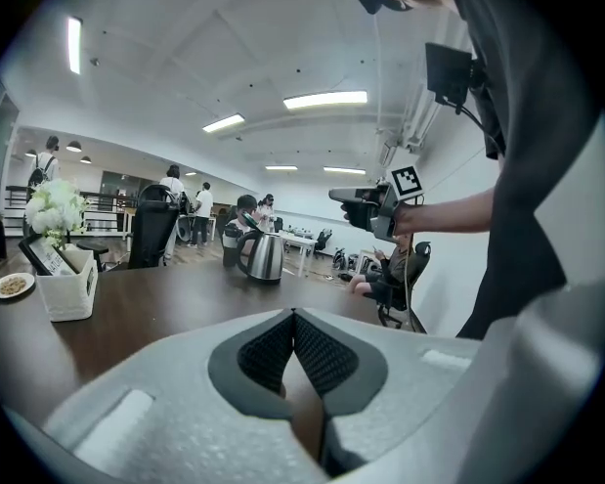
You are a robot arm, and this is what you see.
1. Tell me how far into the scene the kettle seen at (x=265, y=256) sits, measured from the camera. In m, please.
0.594
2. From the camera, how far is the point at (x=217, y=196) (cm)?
472.9
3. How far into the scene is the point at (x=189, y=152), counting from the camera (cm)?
312.1
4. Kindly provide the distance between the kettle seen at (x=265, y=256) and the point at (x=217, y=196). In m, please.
5.349
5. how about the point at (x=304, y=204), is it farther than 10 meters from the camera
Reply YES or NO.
NO.
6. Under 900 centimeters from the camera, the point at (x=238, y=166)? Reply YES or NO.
YES.
